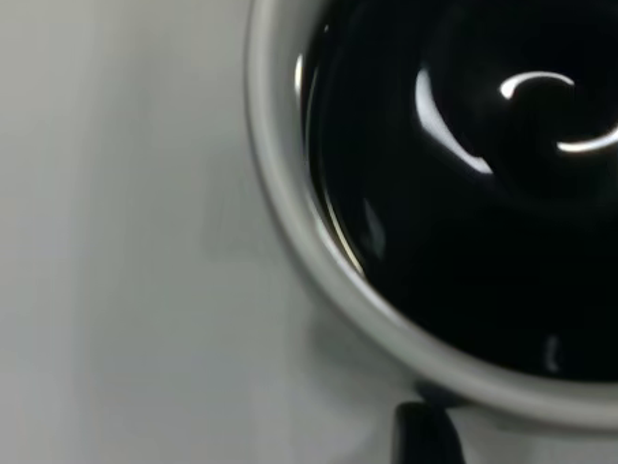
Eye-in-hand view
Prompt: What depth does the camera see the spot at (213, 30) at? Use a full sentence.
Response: From the viewpoint of this photo, the spot at (213, 30) is 21.0 cm away.

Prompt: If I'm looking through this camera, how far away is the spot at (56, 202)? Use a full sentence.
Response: The range from the camera to the spot at (56, 202) is 21.2 cm.

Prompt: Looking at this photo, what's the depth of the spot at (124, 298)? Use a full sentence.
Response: From the lens, the spot at (124, 298) is about 20.7 cm away.

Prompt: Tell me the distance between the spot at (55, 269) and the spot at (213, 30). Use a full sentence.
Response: The distance from the spot at (55, 269) to the spot at (213, 30) is 7.2 cm.

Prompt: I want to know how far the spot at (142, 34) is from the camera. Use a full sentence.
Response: In this image, the depth of the spot at (142, 34) is roughly 21.3 cm.

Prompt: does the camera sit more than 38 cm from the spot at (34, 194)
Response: No.

